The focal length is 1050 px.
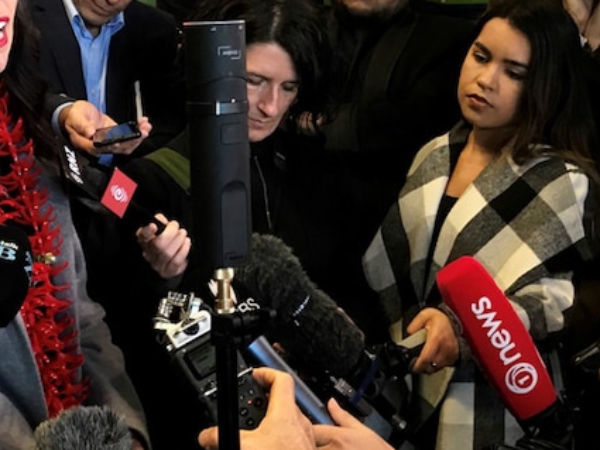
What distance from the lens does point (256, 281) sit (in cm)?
119

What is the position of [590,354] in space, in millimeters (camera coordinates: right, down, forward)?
(372, 166, 1340)

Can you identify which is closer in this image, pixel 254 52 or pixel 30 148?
pixel 30 148

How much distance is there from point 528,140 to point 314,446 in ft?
2.99

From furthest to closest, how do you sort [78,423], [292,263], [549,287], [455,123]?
[455,123] → [549,287] → [292,263] → [78,423]

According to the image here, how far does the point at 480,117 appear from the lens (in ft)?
6.01

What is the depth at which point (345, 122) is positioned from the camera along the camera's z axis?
2189 mm

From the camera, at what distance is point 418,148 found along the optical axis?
2208 millimetres

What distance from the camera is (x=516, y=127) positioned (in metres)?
1.84

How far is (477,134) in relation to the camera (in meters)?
1.88

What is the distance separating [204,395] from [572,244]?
92 cm

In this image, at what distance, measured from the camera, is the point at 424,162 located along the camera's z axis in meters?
1.90

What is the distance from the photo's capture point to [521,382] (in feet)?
4.40

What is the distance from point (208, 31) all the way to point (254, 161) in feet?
3.29

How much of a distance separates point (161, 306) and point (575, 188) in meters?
0.94

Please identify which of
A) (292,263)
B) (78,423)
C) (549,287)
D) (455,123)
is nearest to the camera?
(78,423)

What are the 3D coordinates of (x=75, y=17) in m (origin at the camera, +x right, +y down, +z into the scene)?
(-0.50, -0.47, 2.35)

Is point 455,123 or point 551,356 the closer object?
point 551,356

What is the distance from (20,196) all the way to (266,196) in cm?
58

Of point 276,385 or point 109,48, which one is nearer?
point 276,385

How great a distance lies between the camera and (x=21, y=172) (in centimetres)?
133

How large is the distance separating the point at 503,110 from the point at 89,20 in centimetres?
101

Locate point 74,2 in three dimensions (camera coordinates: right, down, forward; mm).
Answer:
(-507, -501, 2350)
